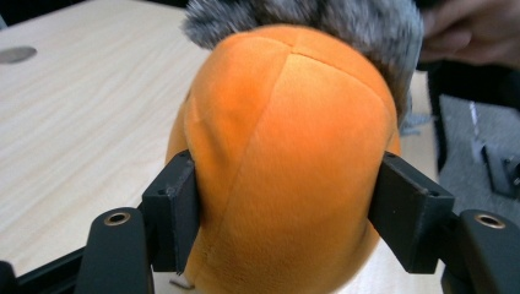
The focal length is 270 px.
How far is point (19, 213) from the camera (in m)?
0.19
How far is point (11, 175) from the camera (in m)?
0.22
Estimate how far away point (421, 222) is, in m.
0.07
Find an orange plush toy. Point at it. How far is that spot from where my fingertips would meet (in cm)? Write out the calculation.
Where the fingertips would meet: at (282, 164), depth ~ 11.4 cm
Orange plush toy: at (286, 128), depth ~ 7.4 cm
Forward = object depth - fingertip depth = 7.4 - 11.4 = -4.0 cm
Right of the fingertips ~ -0.2 cm
Down from the fingertips ~ -1.3 cm
Straight-line distance = sqrt(forward**2 + right**2 + down**2) = sqrt((-4.0)**2 + (-0.2)**2 + (-1.3)**2) = 4.2 cm
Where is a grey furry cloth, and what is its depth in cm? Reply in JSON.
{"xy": [375, 25], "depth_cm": 12.1}
